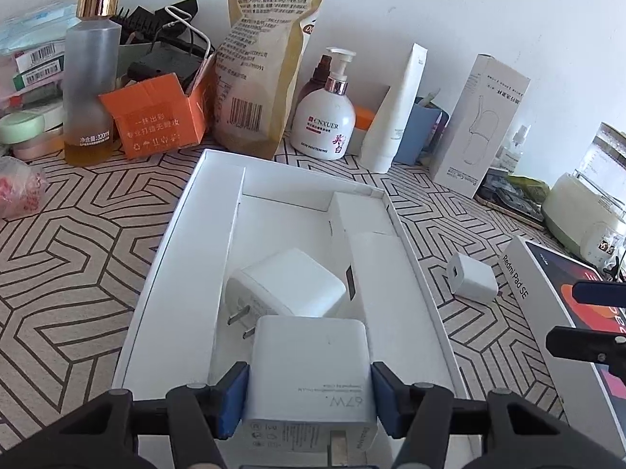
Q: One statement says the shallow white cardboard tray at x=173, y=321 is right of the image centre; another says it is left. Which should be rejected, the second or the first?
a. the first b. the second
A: a
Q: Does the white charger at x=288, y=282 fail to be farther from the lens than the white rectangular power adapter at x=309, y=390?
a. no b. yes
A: a
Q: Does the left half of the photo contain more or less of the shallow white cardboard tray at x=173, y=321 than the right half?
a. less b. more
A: b
